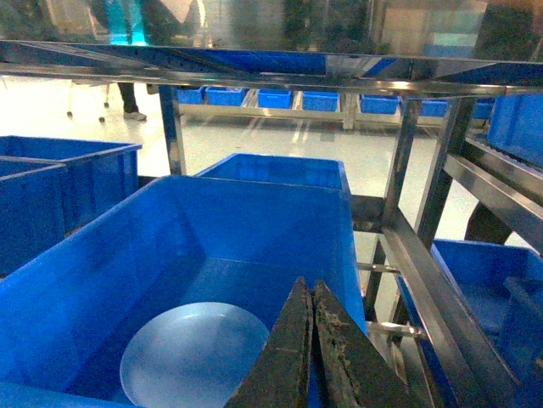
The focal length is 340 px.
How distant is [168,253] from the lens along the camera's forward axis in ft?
2.05

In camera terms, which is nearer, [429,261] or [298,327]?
[298,327]

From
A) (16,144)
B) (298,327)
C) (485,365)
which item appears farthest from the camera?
(16,144)

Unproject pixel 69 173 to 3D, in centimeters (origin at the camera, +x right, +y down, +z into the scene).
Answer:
(-47.5, -9.0, 77.3)

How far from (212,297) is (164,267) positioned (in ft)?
0.39

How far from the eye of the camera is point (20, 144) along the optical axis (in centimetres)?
109.3

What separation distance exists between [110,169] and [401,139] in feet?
2.65

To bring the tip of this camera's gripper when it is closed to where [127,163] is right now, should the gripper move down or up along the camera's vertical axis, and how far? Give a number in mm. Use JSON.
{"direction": "up", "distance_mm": 172}

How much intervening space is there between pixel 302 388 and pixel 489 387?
19.68 inches

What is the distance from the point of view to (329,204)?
578mm

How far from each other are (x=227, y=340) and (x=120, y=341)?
5.77 inches

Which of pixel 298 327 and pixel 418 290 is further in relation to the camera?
pixel 418 290

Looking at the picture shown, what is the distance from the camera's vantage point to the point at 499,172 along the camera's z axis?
0.72 meters

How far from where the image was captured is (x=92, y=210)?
887 mm

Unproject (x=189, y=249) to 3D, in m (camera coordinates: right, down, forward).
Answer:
(-0.167, 0.070, 0.652)

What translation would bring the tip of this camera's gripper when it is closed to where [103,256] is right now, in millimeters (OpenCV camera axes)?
(-231, 33, 333)

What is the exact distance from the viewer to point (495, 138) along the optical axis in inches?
28.78

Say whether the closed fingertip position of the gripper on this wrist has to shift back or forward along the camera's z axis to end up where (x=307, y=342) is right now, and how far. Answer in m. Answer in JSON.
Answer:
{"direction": "back", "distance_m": 0.025}

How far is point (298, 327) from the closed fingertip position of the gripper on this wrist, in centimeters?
2.5

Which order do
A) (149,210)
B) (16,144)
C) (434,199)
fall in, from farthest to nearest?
(16,144) > (434,199) > (149,210)

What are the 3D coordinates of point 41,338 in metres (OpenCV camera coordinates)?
(-0.241, 0.129, 0.347)

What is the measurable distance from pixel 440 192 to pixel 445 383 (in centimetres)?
57.3

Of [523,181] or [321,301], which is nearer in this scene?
[321,301]

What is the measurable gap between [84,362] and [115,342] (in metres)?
0.05

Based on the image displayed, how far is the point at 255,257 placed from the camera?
0.64m

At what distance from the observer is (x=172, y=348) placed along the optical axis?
44.5 cm

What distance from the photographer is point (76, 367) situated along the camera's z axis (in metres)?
0.40
